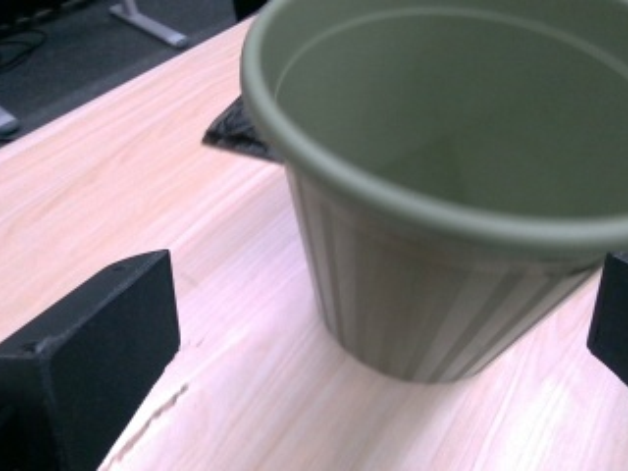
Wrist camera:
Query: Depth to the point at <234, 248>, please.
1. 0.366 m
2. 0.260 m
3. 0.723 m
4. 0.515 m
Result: 1
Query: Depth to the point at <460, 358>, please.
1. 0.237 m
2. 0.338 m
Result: 1
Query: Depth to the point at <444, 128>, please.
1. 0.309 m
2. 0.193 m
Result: 1
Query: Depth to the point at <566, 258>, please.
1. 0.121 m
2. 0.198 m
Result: 1
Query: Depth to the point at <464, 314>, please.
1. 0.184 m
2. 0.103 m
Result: 1
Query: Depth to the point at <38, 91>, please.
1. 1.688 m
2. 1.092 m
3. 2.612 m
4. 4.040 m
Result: 1
